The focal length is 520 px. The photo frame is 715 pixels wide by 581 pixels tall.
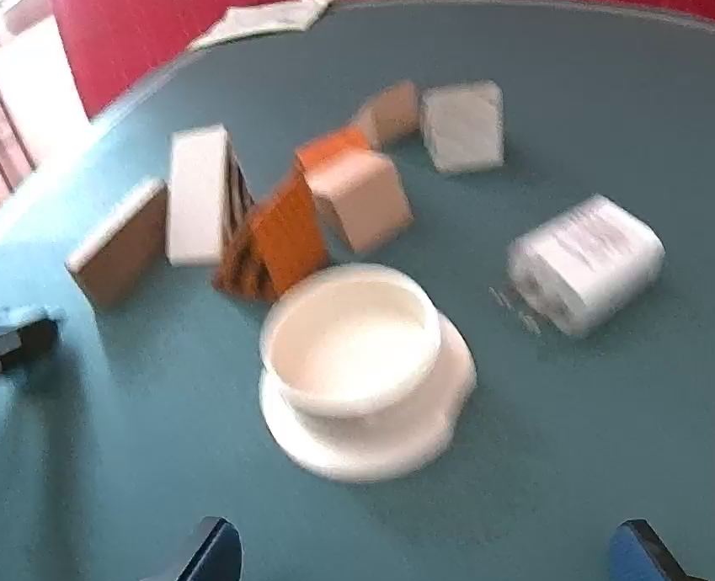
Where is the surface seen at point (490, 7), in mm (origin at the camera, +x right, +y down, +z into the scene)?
(111, -267, 419)

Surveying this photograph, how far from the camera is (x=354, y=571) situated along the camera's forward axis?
0.387 feet

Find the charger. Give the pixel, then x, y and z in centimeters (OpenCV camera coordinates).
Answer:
(589, 264), at (6.9, -0.9, 14.6)

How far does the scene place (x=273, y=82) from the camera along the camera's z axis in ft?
1.210

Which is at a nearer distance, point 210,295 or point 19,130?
point 210,295

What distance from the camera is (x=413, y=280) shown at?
18.6 centimetres

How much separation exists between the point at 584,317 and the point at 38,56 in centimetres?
189.2

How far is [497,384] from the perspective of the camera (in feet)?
0.484

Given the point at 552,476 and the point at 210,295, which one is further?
the point at 210,295

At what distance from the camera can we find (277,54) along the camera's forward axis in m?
0.419

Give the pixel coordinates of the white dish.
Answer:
(358, 357)

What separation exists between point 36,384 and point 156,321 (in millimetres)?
66

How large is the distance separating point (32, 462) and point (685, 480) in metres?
0.225

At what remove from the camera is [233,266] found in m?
0.188

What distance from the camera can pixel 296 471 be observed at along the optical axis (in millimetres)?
142

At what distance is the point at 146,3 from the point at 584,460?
0.806 meters

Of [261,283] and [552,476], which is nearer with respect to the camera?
[552,476]

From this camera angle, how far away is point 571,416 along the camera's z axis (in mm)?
135

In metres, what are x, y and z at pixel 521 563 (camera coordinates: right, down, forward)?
(0.039, 0.066, 0.109)
